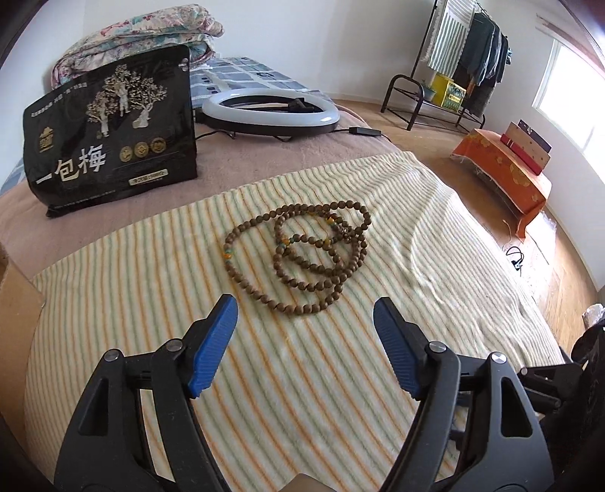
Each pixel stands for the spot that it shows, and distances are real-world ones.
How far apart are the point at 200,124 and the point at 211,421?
0.393 meters

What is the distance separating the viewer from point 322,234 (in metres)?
0.211

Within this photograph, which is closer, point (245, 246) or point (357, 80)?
point (245, 246)

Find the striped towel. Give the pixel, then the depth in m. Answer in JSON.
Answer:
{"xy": [151, 302], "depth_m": 0.142}

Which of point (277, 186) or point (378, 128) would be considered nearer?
point (277, 186)

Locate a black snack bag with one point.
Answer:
(110,132)

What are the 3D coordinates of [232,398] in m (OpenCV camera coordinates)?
(-0.044, 0.099, 0.115)

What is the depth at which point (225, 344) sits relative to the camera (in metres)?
0.093

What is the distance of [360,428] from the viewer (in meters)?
0.113

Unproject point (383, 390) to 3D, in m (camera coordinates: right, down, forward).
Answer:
(0.057, 0.107, 0.133)

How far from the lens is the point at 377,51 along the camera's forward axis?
1.370m

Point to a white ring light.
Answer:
(270, 112)

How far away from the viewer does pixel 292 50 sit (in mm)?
1191

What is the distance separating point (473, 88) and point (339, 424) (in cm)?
257.1

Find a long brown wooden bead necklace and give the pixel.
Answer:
(302,251)

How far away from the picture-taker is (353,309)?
0.560 feet

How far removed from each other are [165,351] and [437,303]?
0.703 ft

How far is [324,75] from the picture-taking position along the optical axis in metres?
1.438

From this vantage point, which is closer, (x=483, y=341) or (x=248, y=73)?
(x=483, y=341)

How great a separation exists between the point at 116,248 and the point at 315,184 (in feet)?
0.718

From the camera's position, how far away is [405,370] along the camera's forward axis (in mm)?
69
